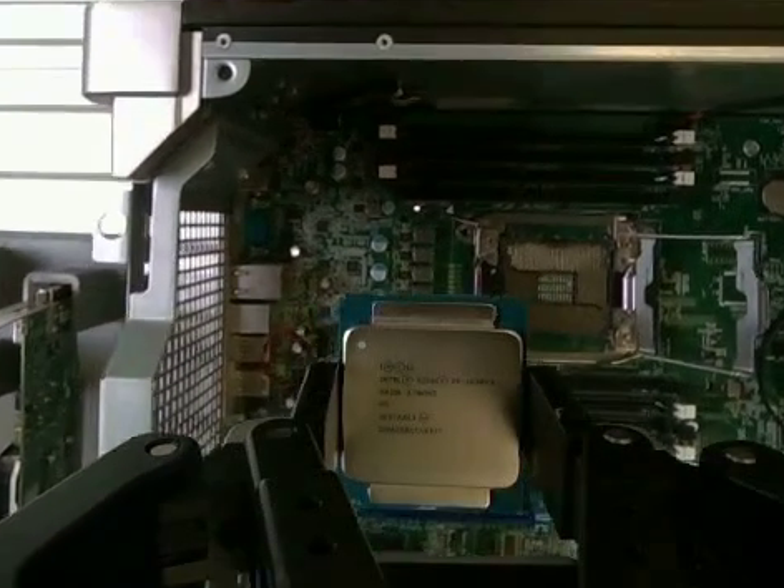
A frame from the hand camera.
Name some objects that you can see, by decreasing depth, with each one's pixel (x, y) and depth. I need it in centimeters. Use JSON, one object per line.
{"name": "black RAM slot", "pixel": [482, 170], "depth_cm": 34.4}
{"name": "black RAM slot", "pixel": [517, 190], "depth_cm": 34.3}
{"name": "green circuit board", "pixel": [436, 539], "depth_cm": 34.2}
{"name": "black RAM slot", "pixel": [623, 128], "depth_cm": 33.9}
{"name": "black RAM slot", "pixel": [600, 377], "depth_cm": 33.5}
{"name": "black RAM slot", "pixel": [587, 397], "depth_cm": 33.5}
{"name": "black RAM slot", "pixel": [656, 421], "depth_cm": 33.0}
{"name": "green circuit board", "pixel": [50, 391], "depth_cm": 31.5}
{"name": "metal CPU socket", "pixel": [426, 407], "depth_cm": 13.8}

